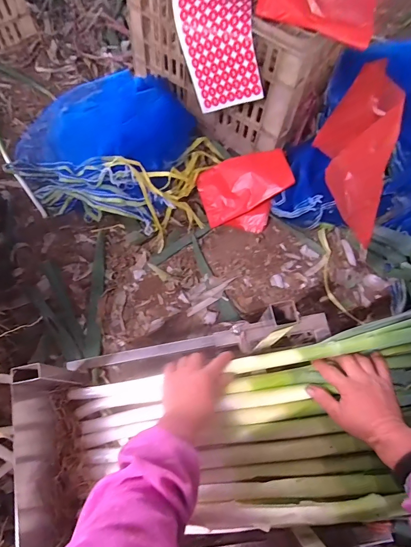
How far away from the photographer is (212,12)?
0.745m

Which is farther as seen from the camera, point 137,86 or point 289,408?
point 137,86

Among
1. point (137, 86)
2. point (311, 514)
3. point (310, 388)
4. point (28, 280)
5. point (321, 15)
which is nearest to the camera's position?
point (311, 514)

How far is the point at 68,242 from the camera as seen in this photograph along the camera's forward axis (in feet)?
2.803

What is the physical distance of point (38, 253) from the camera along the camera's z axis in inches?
32.69

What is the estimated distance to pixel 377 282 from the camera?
81.8 cm

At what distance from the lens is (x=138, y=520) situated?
0.297m

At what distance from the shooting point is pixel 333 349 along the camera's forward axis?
0.511 meters

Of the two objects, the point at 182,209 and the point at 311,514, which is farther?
the point at 182,209

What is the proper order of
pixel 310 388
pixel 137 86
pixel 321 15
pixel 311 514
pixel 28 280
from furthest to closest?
pixel 137 86, pixel 28 280, pixel 321 15, pixel 310 388, pixel 311 514

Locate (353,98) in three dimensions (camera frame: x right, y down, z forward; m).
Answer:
(0.321, -0.378, 0.833)

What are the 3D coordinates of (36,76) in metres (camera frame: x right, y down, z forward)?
(-0.527, -0.599, 1.067)

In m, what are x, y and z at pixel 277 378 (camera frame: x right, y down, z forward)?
(0.111, 0.169, 0.523)

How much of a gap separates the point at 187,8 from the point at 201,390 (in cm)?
76.7

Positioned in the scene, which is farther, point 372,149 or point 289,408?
point 372,149

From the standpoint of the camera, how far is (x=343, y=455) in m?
0.483

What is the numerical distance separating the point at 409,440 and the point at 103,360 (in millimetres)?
460

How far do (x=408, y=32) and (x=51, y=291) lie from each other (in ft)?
4.538

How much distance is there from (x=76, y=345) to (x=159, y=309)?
21.0 cm

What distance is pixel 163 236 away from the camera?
86.5cm

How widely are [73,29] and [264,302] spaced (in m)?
1.079

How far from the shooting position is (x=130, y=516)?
299 mm

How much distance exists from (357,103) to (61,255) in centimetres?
77.2
